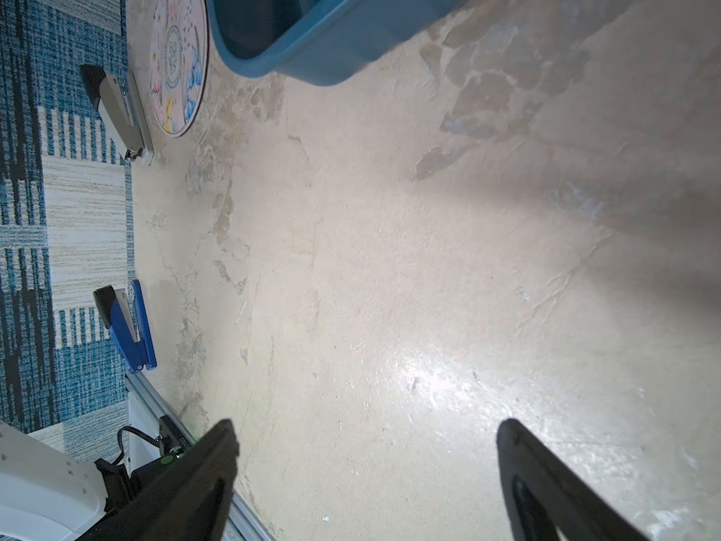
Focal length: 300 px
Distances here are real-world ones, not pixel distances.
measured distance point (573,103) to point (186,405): 21.9 inches.
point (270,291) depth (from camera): 11.9 inches.
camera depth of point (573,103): 5.4 inches.
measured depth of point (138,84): 19.0 inches.
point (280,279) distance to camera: 11.5 inches.
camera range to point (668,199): 4.7 inches.
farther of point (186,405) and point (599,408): Point (186,405).
